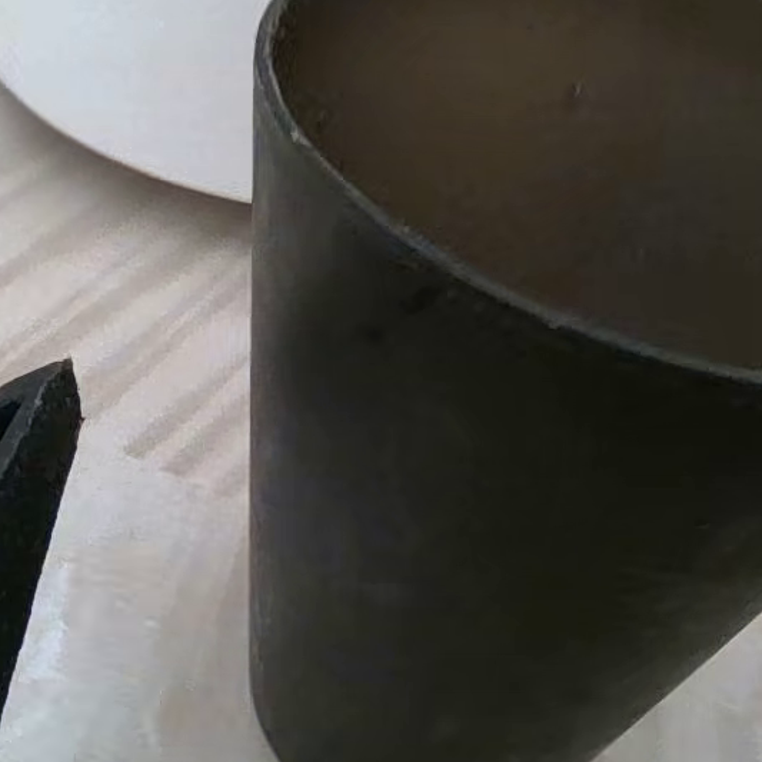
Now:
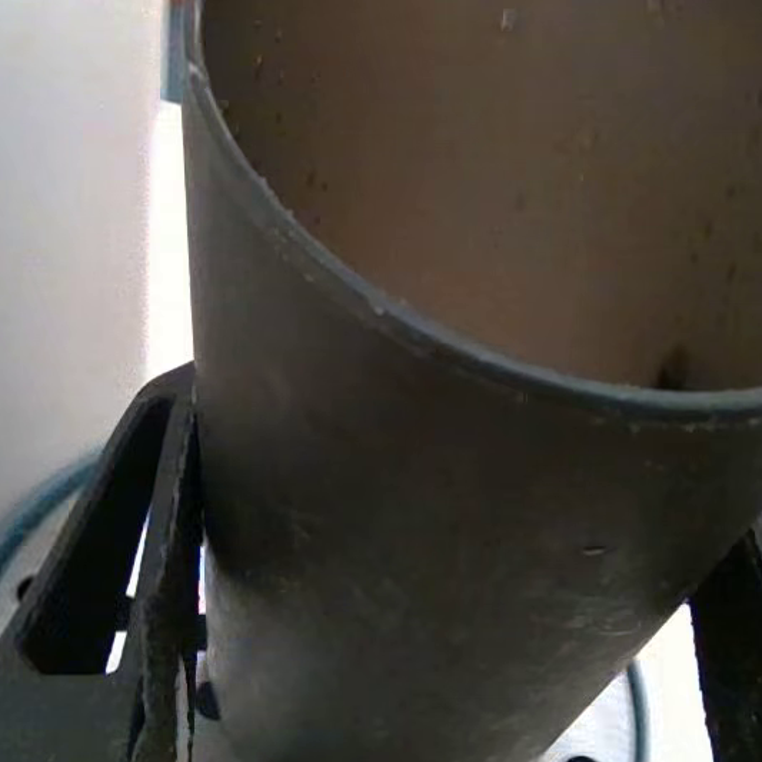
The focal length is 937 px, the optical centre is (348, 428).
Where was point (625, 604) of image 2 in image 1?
on the gripper
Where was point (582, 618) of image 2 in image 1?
on the gripper
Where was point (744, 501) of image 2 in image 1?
on the gripper
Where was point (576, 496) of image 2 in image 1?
on the gripper
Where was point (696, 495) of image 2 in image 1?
on the gripper
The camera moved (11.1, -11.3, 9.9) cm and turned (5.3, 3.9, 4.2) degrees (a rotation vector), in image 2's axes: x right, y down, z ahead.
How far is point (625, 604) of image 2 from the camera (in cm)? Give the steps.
In image 1: it moves with the camera, so can't triangulate
Estimated depth ≈ 9.2 cm
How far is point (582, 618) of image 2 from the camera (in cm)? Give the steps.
In image 1: it moves with the camera, so can't triangulate
Estimated depth ≈ 9.3 cm
